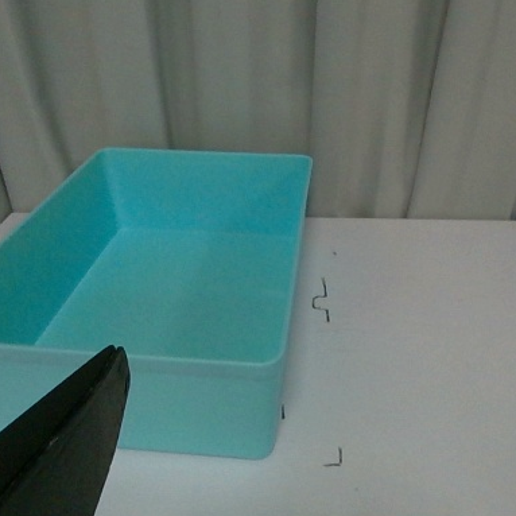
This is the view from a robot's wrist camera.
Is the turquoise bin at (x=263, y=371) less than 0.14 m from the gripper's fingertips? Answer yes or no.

no

